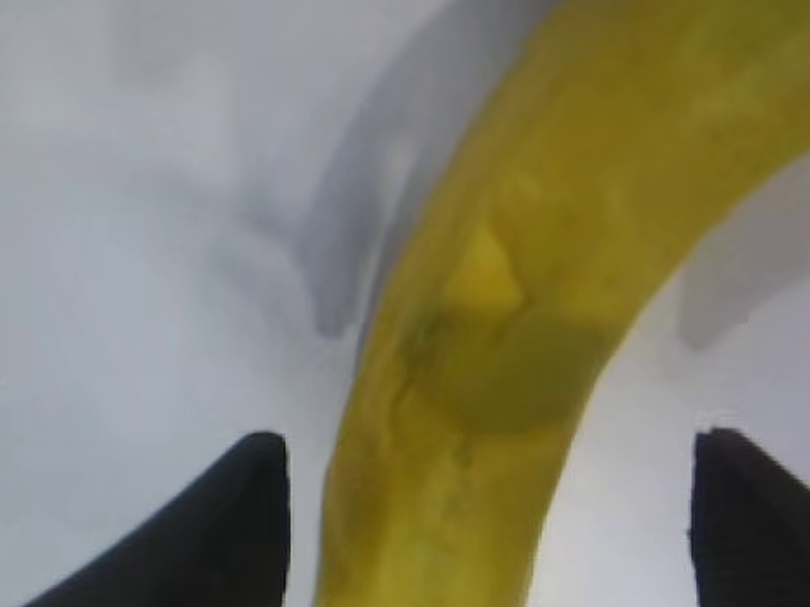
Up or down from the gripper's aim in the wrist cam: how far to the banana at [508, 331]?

2.7 centimeters up

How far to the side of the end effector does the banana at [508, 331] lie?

0.2 centimeters right

